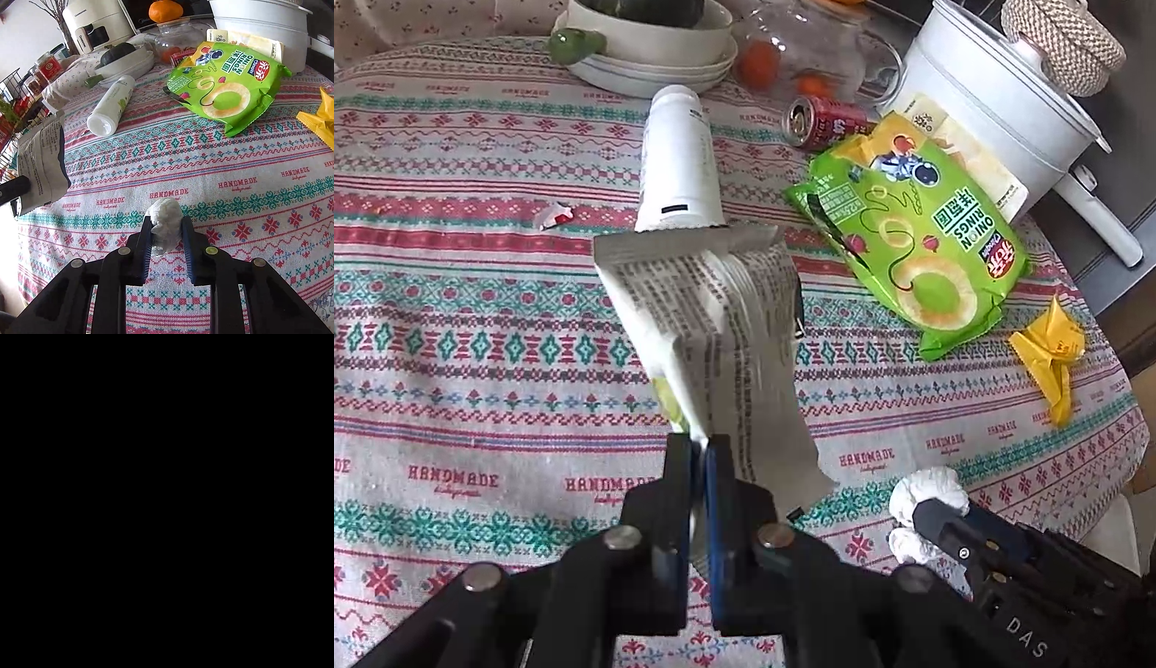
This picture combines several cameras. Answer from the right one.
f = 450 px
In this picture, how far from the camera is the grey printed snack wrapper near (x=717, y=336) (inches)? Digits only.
4.8
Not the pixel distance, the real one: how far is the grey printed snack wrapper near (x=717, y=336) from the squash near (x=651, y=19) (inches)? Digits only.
12.5
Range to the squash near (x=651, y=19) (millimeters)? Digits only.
298
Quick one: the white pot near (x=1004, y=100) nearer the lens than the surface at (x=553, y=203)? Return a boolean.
False
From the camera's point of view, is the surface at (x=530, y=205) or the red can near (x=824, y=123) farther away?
red can near (x=824, y=123)
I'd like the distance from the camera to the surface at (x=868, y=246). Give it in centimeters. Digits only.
31.3
